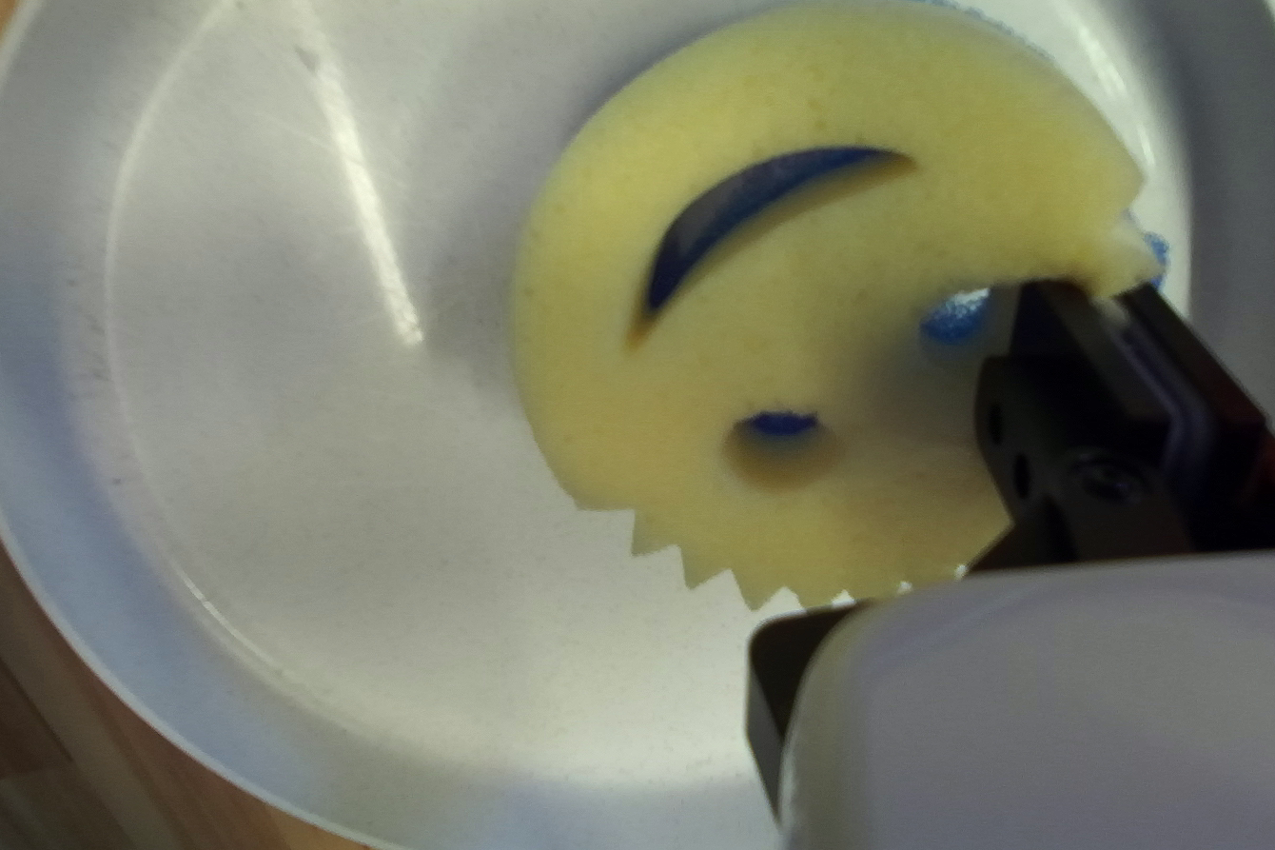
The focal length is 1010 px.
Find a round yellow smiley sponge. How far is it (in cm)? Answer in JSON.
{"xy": [753, 280], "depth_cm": 14.9}
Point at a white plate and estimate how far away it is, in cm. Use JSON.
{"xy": [219, 262], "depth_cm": 18.9}
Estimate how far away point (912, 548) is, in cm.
17.0
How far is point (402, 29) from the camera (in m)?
0.175
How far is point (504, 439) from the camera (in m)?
0.212
